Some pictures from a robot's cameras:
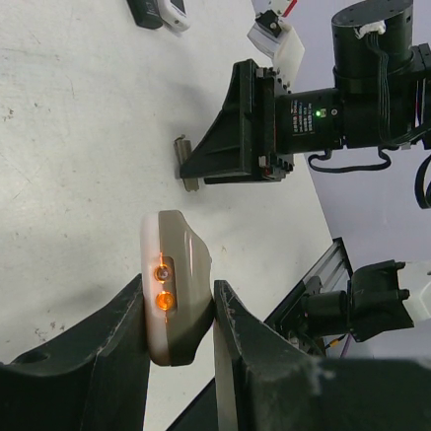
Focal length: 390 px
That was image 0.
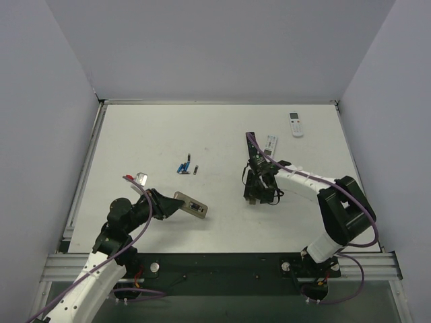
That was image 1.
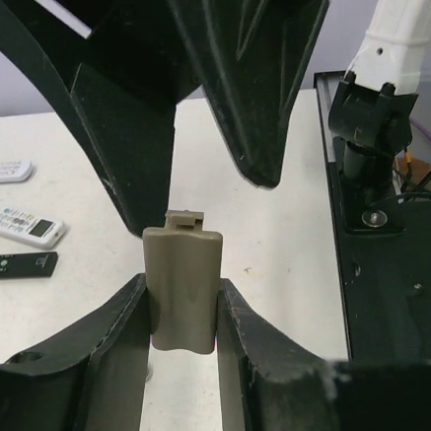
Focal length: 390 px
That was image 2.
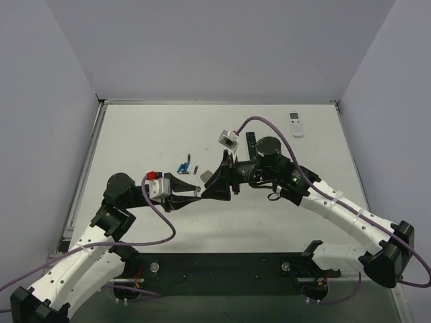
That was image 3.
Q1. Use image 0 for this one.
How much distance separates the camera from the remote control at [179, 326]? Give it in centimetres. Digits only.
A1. 11.5

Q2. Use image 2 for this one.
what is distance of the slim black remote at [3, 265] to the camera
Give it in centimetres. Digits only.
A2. 53.1

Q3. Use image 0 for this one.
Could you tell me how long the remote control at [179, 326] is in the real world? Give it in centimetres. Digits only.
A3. 4.8

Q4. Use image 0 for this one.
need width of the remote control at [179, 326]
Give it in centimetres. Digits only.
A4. 2.1

